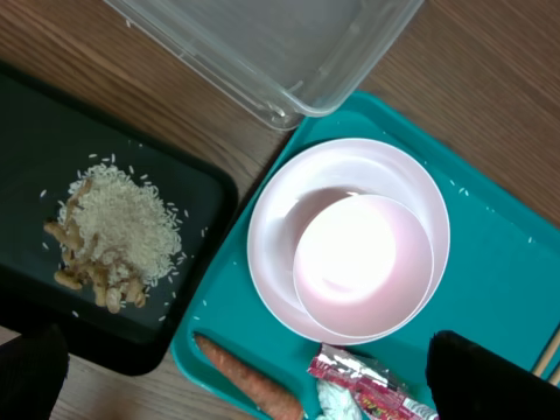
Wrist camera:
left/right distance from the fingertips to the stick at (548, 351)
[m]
Right: 0.314 metres.
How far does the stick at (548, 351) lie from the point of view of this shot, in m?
0.392 metres.
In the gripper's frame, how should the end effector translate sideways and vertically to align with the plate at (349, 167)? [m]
Right: 0.090 metres; down: 0.042 metres.
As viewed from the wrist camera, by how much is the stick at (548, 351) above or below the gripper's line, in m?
Down: 0.233 metres.
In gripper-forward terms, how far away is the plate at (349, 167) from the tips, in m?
0.252 metres.
